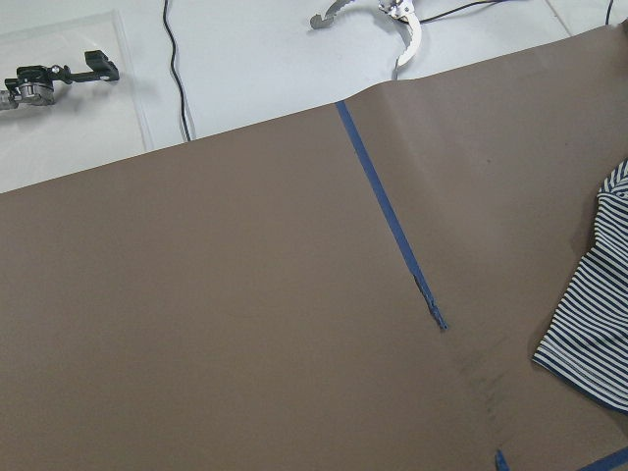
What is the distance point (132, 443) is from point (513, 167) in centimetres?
43.3

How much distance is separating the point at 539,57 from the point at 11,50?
0.666m

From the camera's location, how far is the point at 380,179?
0.454 m

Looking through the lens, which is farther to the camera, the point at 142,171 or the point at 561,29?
the point at 561,29

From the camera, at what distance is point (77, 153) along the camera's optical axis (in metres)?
0.554

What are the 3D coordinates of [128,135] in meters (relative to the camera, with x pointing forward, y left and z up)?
(0.567, 0.231, 0.127)

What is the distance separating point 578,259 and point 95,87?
0.597m

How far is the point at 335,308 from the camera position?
1.337 ft

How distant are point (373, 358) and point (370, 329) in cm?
2.5

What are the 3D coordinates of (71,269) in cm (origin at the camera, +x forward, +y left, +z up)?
(40.8, 21.8, -2.8)

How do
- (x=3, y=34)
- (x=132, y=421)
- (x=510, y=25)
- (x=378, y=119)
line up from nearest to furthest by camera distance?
(x=132, y=421)
(x=378, y=119)
(x=3, y=34)
(x=510, y=25)

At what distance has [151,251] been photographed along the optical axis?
41.8cm

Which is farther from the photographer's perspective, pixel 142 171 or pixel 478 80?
pixel 478 80

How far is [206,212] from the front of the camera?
1.422 feet

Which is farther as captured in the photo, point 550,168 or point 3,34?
point 3,34

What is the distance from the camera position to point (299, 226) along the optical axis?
433mm

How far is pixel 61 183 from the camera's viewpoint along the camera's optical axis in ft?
1.430

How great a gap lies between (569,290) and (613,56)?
0.299 m

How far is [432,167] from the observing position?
1.515ft

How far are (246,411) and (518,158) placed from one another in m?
0.361

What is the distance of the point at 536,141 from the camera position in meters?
0.479

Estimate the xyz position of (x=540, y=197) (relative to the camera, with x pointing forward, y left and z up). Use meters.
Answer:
(0.457, -0.226, 0.041)

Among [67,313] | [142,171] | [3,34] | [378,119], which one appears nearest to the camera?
[67,313]
